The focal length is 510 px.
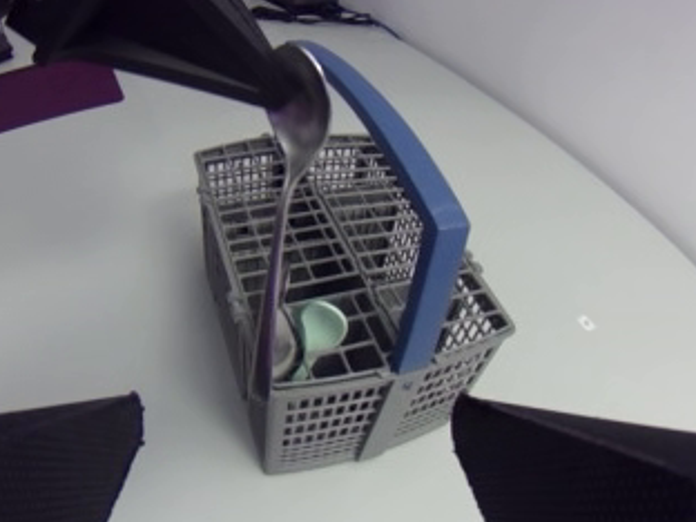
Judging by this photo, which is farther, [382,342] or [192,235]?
[192,235]

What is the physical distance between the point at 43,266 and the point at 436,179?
15.07 inches

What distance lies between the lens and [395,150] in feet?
0.715

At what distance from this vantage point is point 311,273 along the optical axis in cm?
29.4

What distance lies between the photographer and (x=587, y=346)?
17.44 inches

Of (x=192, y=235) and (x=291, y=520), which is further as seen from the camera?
(x=192, y=235)

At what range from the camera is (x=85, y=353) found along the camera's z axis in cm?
35.9

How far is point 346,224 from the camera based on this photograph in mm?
324

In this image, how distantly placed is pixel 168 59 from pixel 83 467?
0.130 metres

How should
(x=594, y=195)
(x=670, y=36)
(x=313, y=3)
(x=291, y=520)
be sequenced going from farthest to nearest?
(x=313, y=3), (x=594, y=195), (x=670, y=36), (x=291, y=520)

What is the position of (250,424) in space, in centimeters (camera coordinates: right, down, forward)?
(-6.7, 11.5, 33.7)

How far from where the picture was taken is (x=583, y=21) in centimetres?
62.6

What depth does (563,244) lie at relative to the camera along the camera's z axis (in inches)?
21.76

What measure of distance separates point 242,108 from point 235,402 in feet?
1.492

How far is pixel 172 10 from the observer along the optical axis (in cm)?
14.2

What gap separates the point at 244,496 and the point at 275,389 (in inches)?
4.73

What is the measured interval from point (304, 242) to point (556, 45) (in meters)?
0.608

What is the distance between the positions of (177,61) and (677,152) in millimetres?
659

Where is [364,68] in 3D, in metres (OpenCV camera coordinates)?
(0.033, -0.333, 0.832)

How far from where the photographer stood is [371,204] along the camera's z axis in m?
0.345

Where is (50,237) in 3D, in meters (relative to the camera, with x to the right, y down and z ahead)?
(-0.295, -0.026, 0.444)

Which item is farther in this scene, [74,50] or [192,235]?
[192,235]

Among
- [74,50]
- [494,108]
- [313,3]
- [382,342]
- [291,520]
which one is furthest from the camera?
[313,3]
